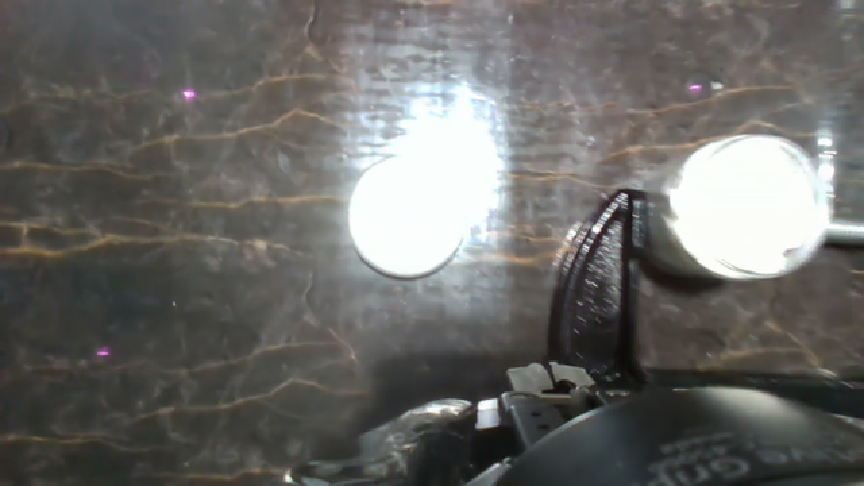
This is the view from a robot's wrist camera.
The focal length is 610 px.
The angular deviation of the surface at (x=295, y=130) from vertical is 90 deg.
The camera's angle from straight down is 2 deg.
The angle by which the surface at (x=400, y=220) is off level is 6 deg.
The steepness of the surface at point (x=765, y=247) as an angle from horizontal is 12 deg.
